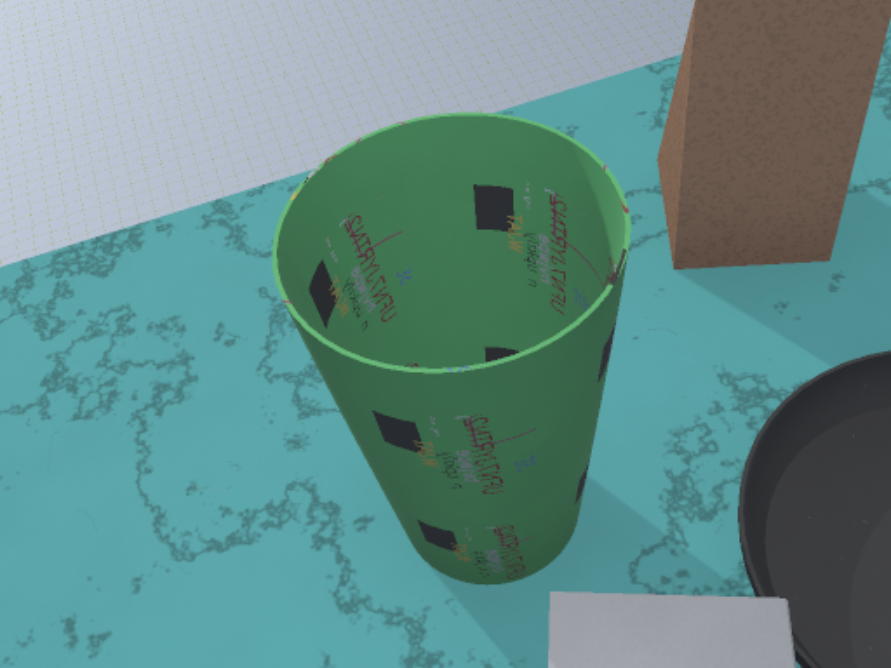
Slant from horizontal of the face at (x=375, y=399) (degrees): 85
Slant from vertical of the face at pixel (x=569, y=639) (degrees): 90
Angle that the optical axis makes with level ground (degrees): 51
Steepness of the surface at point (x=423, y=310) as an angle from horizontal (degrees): 84
